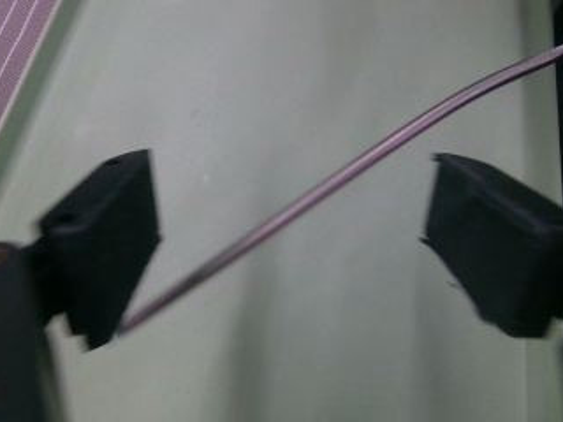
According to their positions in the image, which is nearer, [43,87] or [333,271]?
[333,271]

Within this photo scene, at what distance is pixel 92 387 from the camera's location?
15.6 centimetres

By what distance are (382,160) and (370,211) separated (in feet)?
0.091

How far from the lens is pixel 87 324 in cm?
7.8

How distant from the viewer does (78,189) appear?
3.26 inches

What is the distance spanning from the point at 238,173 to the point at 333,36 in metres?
0.098

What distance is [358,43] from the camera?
212 millimetres

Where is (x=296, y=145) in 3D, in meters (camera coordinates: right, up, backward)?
(0.007, 0.033, -0.192)

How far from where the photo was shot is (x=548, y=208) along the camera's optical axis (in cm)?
7.8

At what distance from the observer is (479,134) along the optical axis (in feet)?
0.641

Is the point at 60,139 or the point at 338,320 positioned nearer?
the point at 338,320

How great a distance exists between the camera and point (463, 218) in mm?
92

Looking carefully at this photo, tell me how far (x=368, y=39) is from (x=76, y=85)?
16.2cm

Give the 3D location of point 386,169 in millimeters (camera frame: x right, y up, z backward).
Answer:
(51, 20, -189)

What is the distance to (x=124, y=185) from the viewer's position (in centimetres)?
8.5

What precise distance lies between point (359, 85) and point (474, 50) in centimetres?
6.8

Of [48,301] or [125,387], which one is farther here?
[125,387]

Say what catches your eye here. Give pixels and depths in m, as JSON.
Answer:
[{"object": "handle", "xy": [335, 180], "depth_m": 0.187}]
